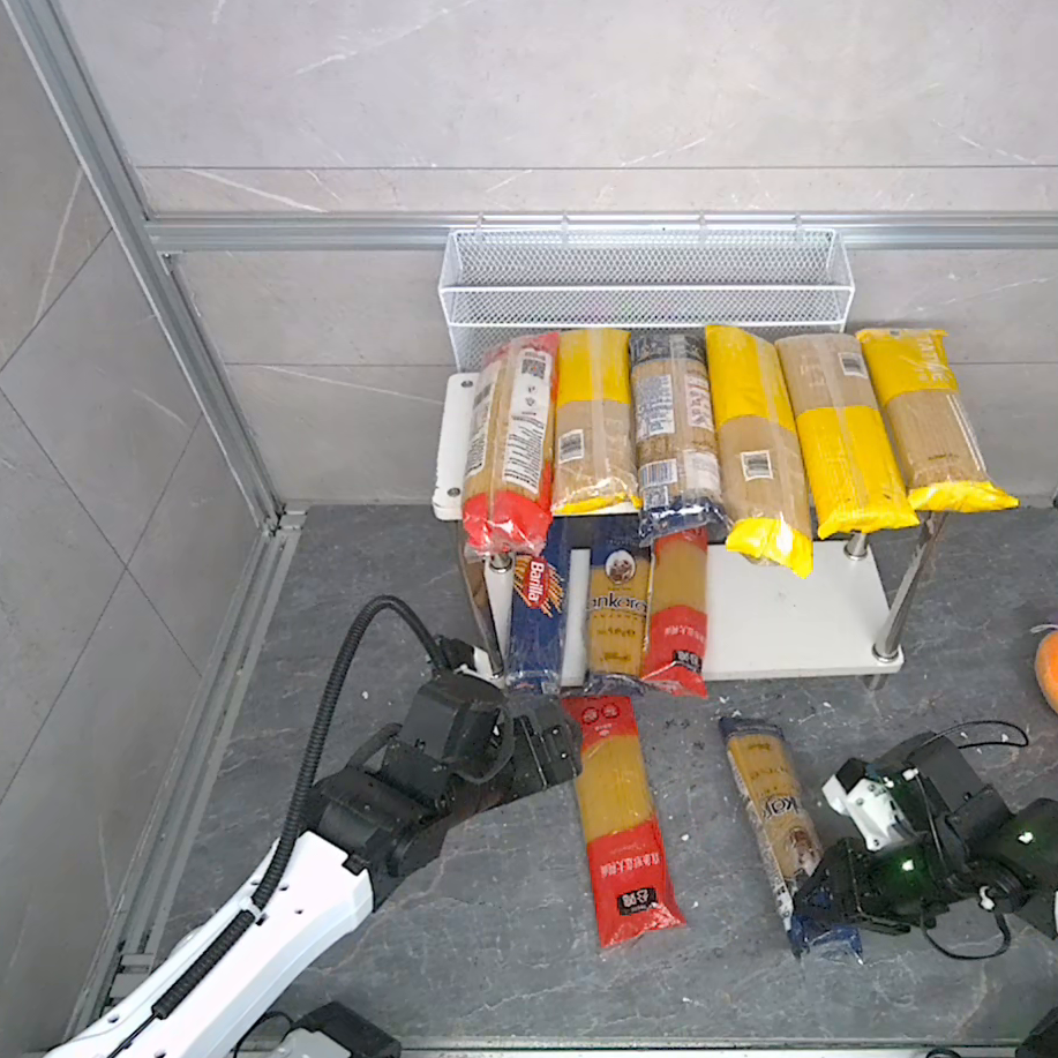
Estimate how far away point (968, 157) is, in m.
0.891
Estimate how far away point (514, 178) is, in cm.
90.4
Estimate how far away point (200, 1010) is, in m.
0.442
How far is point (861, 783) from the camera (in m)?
0.764
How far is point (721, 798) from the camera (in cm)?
93.7
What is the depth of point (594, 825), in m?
0.906
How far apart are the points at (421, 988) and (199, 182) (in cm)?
87.3
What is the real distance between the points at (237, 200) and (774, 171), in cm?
58.8
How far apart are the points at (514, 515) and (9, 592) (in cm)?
47.5
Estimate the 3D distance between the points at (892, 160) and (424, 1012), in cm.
98.8
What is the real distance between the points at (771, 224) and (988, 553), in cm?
56.3
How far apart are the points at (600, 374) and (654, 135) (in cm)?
27.1
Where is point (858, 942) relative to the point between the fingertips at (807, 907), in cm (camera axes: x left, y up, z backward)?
-3.8, -1.5, 3.9
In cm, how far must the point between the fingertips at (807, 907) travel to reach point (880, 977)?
12.0
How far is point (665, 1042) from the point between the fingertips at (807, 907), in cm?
18.8
